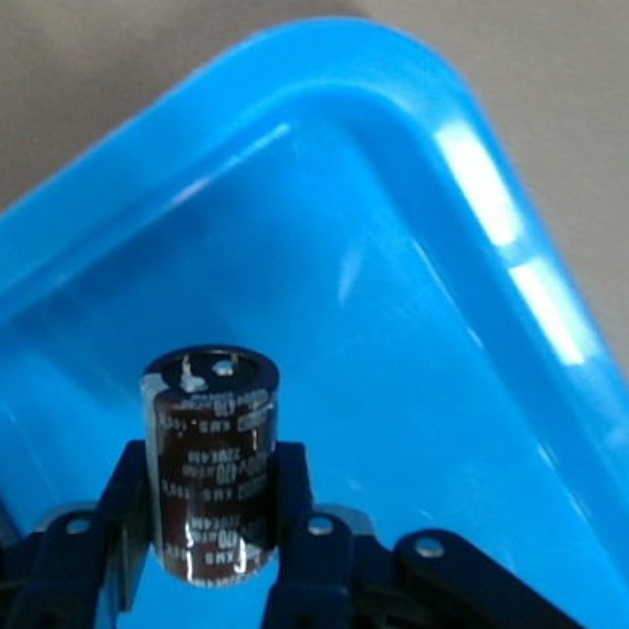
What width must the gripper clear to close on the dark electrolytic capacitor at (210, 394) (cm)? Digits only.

2.6

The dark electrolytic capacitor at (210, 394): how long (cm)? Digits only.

5.1

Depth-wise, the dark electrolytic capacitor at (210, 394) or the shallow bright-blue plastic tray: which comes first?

dark electrolytic capacitor

